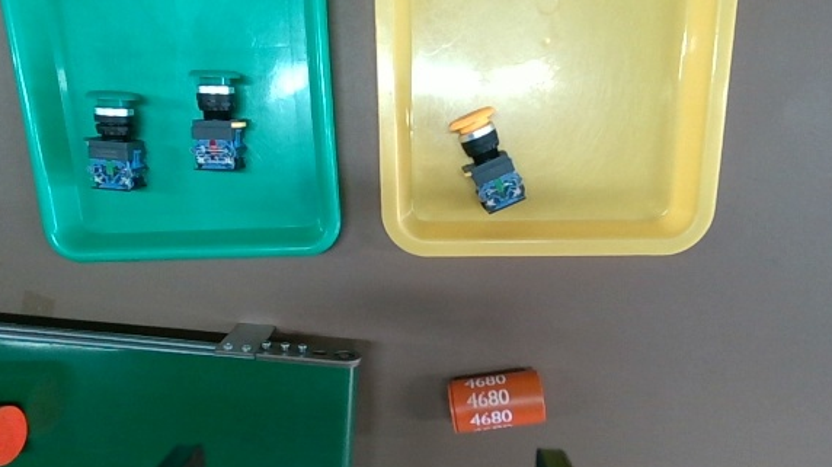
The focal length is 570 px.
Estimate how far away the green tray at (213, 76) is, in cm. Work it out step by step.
Actual size ≈ 25.1 cm
Opposite edges: (19, 88), (329, 69)
Apparent size = sqrt((329 - 19)^2 + (88 - 69)^2) = 311 px
Distance = focal length * actual size / apparent size = 570 * 25.1 / 311 = 46.0 cm
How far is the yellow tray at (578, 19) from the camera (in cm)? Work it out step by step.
Actual size ≈ 26.4 cm
Opposite edges: (378, 81), (728, 81)
Apparent size = 728 - 378 = 350 px
Distance = focal length * actual size / apparent size = 570 * 26.4 / 350 = 43.0 cm
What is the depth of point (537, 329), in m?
0.498
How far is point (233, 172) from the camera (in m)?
0.476
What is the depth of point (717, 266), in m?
0.478
